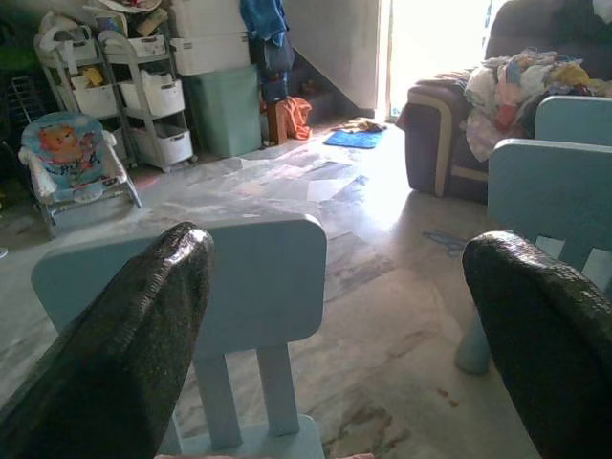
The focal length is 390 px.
### How far does the camera sit from the spot at (x=230, y=415)? I need it in millimeters. Digits only.
592

### Compute the depth difference, the spot at (x=340, y=357) minus the spot at (x=131, y=285). I need it in millimeters. Digits only.
1017

### Give an estimate of the distance between the spot at (x=340, y=357) and the spot at (x=230, y=415). I need it in millimeters. Digits only.
540

### Is the spot at (x=423, y=406) located more distant from the camera compared to the spot at (x=491, y=199)? Answer yes or no.
Yes.

### Can you tell how far the spot at (x=52, y=352) is from the camera? I need it in millimeters. Digits only.
57

### Camera-to-spot at (x=537, y=378) range? I need it in millimeters. Digits only.
74

### what's the real distance the spot at (x=131, y=285) to the spot at (x=423, y=406)
I need it in millimeters. Digits only.
1026

